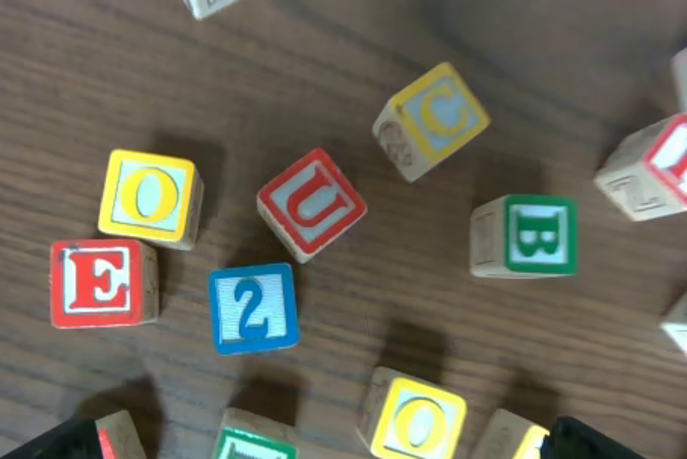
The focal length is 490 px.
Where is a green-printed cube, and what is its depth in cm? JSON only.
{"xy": [524, 224], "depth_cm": 18.6}
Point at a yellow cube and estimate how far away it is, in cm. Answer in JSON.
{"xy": [155, 187], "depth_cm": 17.1}
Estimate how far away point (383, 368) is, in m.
0.200
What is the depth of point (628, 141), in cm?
21.9
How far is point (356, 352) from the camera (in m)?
0.206
